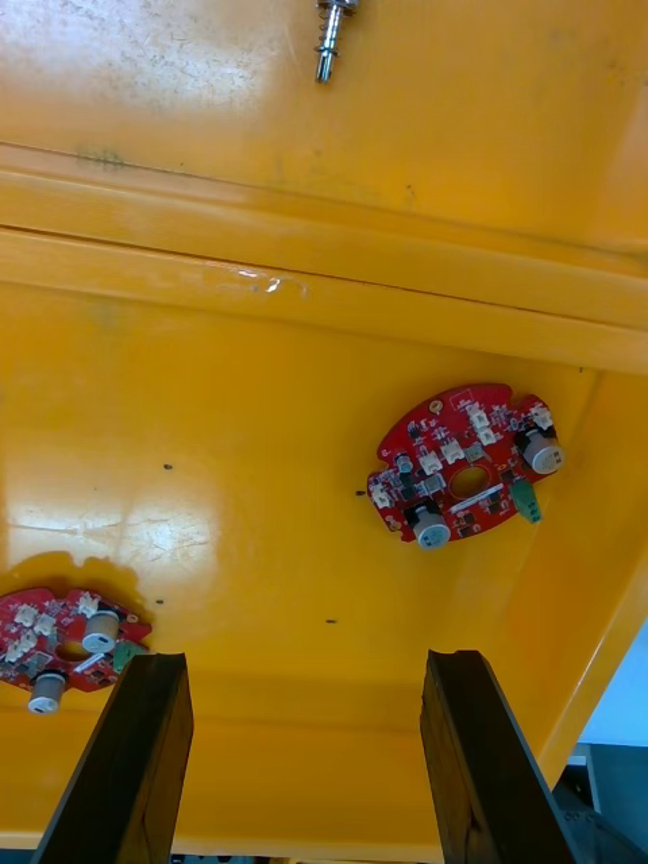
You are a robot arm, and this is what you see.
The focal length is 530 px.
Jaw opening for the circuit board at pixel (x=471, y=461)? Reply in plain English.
The real-world width of the circuit board at pixel (x=471, y=461) is close to 8.7 centimeters.

